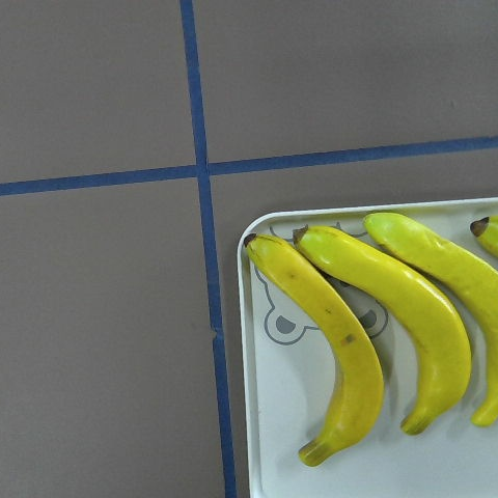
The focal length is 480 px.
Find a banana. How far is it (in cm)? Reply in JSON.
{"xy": [425, 311], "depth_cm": 36.7}
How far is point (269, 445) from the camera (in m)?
0.408
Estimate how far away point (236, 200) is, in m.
0.394
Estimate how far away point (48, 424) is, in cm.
40.8
